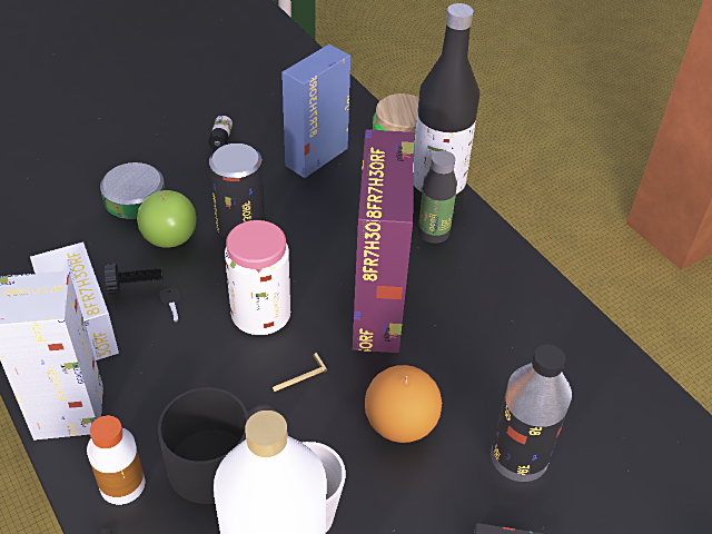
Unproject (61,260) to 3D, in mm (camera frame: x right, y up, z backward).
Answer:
(-349, 7, -1080)

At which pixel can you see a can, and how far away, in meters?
(236,186), 1.137 meters

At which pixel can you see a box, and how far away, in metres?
[316, 109], 1.239 metres

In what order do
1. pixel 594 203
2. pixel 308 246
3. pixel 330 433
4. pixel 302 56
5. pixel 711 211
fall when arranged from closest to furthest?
pixel 330 433
pixel 308 246
pixel 302 56
pixel 711 211
pixel 594 203

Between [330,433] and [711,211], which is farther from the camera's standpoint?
[711,211]

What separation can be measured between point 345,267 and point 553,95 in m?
1.78

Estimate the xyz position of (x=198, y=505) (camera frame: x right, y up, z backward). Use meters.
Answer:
(-0.164, -0.249, -0.951)

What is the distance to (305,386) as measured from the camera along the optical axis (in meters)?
1.06

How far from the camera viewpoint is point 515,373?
917mm

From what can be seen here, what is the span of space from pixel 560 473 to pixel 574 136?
1805mm

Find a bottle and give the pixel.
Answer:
[115, 461]

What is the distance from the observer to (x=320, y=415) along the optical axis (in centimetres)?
103.2

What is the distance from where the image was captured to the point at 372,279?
100.3 cm

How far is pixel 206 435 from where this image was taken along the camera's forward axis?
1.00 meters

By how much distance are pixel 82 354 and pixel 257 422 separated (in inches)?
13.97

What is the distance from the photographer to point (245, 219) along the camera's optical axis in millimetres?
1181

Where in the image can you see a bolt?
(128, 277)

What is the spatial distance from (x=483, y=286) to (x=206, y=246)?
368 millimetres

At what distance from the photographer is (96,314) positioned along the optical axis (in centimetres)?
102.6

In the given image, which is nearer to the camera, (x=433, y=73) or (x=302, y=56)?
(x=433, y=73)

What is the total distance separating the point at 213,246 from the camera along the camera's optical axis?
1.21 meters
